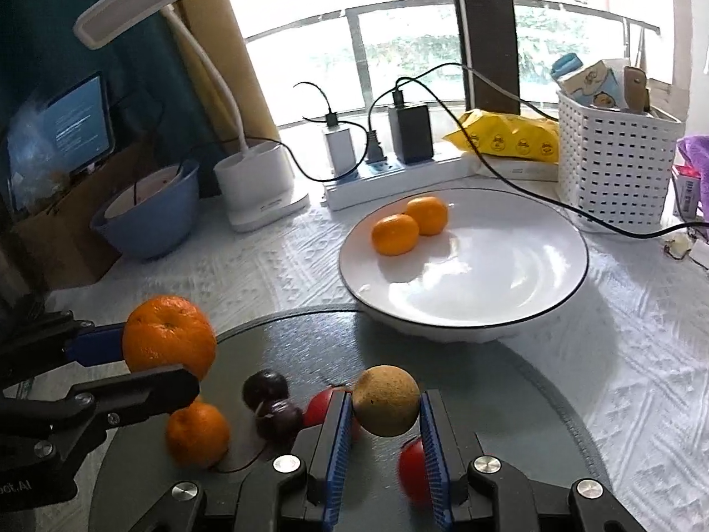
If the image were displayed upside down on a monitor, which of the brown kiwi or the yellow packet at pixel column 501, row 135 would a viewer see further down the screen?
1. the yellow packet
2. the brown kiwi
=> 1.
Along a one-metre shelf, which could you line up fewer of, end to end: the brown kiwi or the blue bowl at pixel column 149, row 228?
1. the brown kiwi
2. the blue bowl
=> 2.
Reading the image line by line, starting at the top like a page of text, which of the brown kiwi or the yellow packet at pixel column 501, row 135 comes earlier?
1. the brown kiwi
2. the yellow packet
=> 2.
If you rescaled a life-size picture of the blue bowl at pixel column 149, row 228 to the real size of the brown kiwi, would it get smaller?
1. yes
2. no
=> 1.
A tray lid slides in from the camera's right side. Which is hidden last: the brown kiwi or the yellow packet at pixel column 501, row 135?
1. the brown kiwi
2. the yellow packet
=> 1.
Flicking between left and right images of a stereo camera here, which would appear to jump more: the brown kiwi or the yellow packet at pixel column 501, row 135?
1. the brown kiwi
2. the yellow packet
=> 1.
